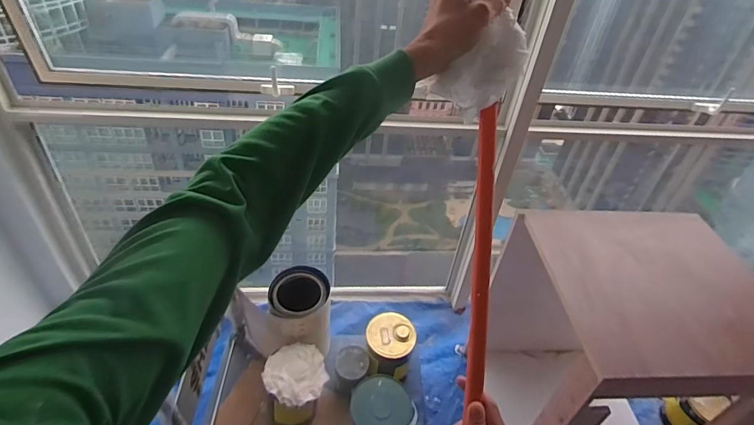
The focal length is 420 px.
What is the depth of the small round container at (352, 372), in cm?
141.3
